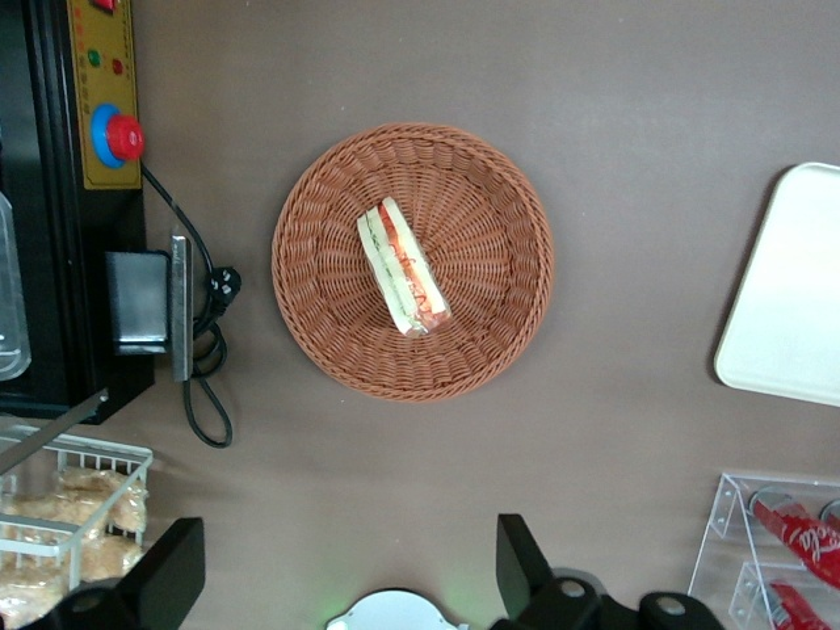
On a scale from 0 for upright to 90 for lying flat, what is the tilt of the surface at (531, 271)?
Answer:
37 deg
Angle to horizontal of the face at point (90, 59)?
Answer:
87 deg
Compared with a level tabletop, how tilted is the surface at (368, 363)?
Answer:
40 deg
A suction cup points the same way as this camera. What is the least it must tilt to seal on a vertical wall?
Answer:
76 deg
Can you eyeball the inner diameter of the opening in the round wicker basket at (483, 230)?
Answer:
273 mm
